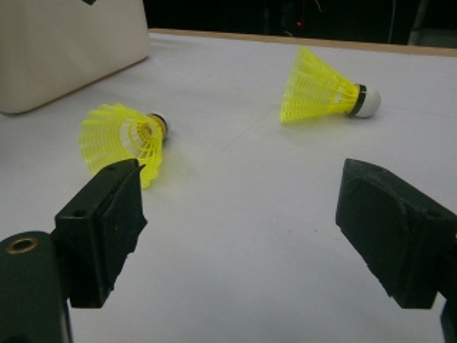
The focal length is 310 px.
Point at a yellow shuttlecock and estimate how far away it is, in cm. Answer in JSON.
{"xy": [123, 133], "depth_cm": 24.0}
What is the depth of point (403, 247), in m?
0.072
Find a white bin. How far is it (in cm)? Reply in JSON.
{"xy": [23, 50], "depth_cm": 33.4}
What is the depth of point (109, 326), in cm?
14.7
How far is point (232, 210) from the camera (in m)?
0.200
